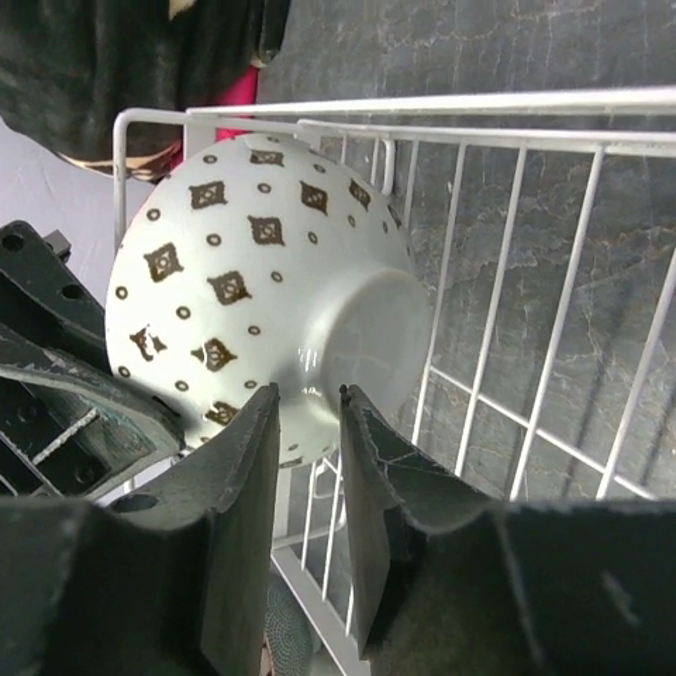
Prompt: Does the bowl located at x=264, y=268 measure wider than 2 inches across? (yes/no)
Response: yes

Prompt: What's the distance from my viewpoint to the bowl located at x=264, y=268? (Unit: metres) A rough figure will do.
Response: 0.14 metres

